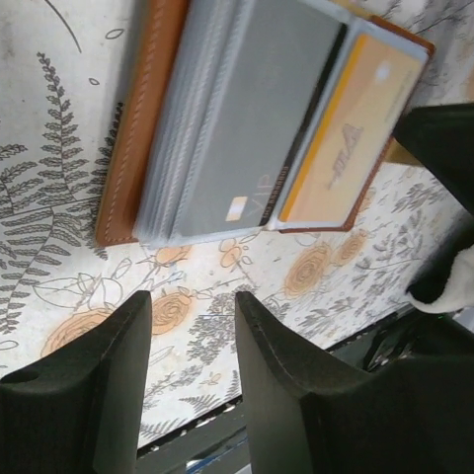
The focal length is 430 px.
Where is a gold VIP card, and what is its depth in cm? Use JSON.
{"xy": [380, 74], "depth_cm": 18.7}
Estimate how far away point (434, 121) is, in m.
0.204
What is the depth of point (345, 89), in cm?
17.6
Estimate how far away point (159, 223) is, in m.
0.154
